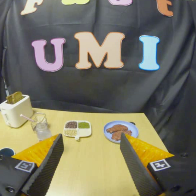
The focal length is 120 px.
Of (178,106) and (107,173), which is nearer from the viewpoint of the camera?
(107,173)

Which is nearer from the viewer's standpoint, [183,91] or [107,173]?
[107,173]

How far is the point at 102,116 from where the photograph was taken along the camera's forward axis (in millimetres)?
805

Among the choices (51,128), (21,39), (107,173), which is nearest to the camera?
(107,173)

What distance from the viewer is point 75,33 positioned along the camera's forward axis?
719 mm

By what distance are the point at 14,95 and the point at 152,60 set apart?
3.200ft

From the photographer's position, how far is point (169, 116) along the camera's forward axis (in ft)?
2.940

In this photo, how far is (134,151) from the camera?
0.098 m

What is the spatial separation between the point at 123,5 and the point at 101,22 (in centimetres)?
24.9

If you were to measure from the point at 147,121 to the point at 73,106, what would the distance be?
59.4 cm

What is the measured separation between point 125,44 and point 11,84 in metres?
1.092

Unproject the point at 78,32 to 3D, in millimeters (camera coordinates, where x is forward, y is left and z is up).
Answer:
(714, 135, 531)

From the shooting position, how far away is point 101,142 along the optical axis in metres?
0.557

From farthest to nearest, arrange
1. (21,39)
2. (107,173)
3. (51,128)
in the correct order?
1. (21,39)
2. (51,128)
3. (107,173)

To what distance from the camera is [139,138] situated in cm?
57.7

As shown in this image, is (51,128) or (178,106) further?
(178,106)

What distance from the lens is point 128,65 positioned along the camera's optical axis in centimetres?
80.1

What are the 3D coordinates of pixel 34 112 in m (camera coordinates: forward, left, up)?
(0.791, 0.469, -0.134)

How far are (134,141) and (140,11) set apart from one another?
95.9cm

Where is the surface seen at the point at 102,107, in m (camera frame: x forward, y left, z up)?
(0.964, -0.036, -0.088)

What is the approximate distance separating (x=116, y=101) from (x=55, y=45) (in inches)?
26.79

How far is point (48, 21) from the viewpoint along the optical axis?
67.3 cm

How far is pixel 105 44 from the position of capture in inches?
29.40
